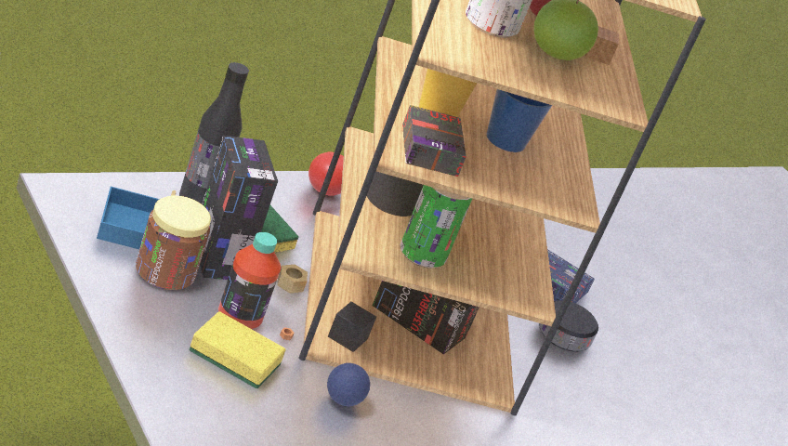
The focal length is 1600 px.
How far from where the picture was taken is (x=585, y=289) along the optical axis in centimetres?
249.2

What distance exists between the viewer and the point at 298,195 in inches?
97.78

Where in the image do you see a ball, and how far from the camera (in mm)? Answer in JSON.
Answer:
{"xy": [348, 384], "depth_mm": 2069}

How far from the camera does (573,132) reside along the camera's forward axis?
2234 millimetres

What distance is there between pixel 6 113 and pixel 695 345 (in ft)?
5.854

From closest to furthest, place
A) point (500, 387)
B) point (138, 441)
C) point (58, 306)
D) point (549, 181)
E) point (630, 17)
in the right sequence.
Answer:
point (138, 441) < point (549, 181) < point (500, 387) < point (58, 306) < point (630, 17)

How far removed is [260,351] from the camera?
6.868 feet

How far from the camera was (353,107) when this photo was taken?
7.702ft

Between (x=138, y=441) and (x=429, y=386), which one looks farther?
(x=429, y=386)

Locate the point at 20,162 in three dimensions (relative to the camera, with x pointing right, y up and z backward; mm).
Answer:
(-807, 132, -3456)

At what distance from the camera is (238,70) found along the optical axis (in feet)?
7.426

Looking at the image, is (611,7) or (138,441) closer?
(138,441)

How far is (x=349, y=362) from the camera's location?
2.170 meters

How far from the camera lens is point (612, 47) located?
2055mm

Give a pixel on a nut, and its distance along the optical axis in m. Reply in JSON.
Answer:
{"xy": [292, 279], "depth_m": 2.263}

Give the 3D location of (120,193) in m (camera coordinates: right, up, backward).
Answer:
(-0.393, 0.042, -2.297)

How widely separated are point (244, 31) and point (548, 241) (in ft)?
6.118

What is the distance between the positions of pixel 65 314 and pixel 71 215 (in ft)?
2.872

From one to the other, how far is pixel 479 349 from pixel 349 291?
204mm
